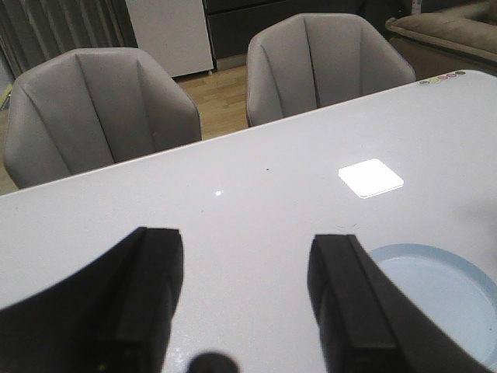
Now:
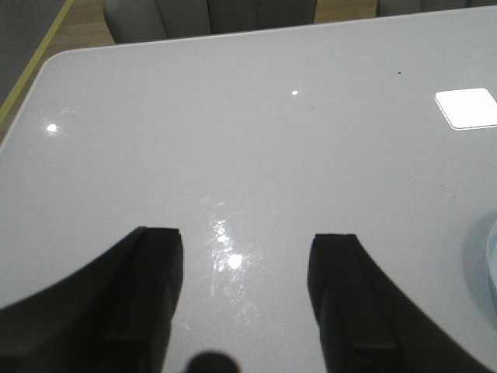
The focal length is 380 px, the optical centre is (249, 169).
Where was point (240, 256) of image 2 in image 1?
hidden
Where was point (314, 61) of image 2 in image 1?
[201, 173]
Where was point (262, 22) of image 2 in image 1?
[159, 146]
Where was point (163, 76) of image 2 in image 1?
[65, 211]
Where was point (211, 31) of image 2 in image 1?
[114, 161]
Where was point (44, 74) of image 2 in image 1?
out of view
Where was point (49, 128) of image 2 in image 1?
out of view
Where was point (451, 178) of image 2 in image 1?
hidden
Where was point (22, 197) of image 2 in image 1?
out of view
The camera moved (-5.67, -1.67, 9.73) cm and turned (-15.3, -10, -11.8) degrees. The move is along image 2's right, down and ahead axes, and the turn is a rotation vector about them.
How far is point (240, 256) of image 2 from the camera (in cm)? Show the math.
Same point in image 1: hidden, so can't triangulate
Depth by eye ≈ 42.0 cm
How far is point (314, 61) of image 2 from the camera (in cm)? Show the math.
Same point in image 1: (201, 173)
Lens distortion: small
With the camera's turn undone = (201, 173) rotated by (15.3, 10, 11.8) degrees = (278, 67)
Disparity in x = 278 − 314 = -36 px
Pixels from centre = 278 − 249 = 29 px
Depth = (focal length × move right − pixels from centre × move ahead) ÷ disparity = (380 × (-5.67) − 29 × 9.73) ÷ (-36) = (-2154.6 − 282.17) ÷ (-36) = -2436.77 ÷ (-36) = 67.7 cm
